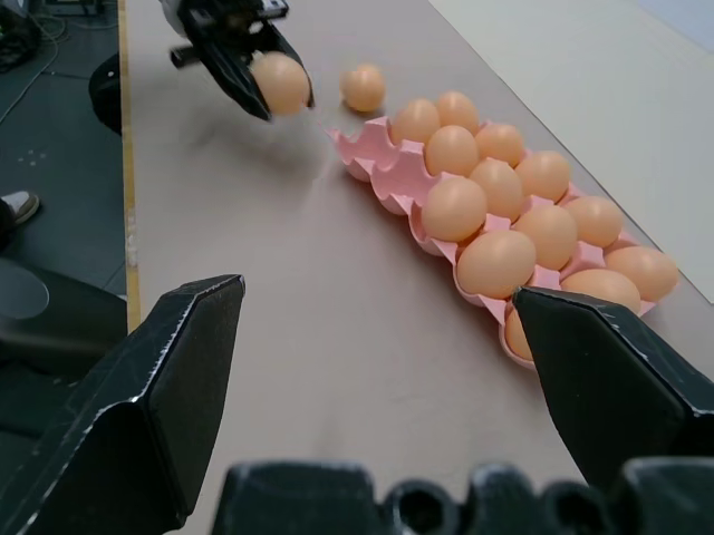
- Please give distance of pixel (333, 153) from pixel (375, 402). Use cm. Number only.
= 21.2
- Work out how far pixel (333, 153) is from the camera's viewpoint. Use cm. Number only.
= 36.3
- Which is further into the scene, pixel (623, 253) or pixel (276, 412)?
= pixel (623, 253)
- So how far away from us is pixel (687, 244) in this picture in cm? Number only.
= 34.9
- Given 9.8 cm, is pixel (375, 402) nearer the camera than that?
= No.
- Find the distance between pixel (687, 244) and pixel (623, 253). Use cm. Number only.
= 11.7
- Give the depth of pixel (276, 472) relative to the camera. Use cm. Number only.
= 4.9
